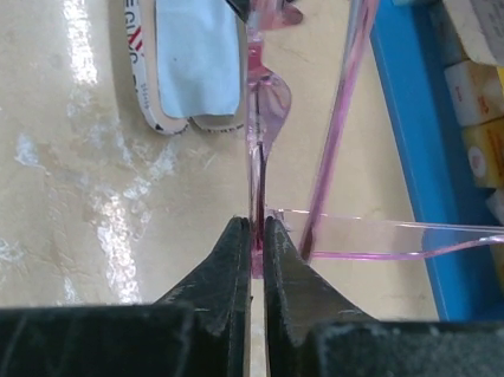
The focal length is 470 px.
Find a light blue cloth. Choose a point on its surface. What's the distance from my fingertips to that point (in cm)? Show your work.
Where the fingertips would meet: pixel (258, 228), depth ≈ 14.9 cm
Light blue cloth: pixel (196, 24), depth ≈ 37.9 cm
Forward = object depth - fingertip depth = 37.9 - 14.9 = 23.0 cm
Right of the fingertips ≈ -5.2 cm
Down from the fingertips ≈ -13.9 cm
Distance = √(forward² + right² + down²) = √(23.0² + (-5.2)² + (-13.9)²) = 27.4 cm
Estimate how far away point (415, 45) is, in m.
0.50
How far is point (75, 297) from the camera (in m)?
0.34
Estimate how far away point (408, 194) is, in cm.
49.1
